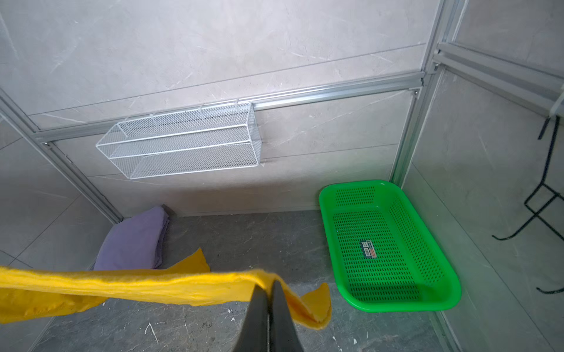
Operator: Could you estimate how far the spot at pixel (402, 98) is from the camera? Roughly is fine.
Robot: 20 inches
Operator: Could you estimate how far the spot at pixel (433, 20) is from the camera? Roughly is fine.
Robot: 15 inches
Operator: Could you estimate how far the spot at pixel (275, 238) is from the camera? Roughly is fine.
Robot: 28 inches
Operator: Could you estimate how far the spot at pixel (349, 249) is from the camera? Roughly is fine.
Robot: 25 inches
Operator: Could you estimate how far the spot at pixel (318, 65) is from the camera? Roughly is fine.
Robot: 18 inches
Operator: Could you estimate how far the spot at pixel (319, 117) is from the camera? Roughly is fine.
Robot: 22 inches
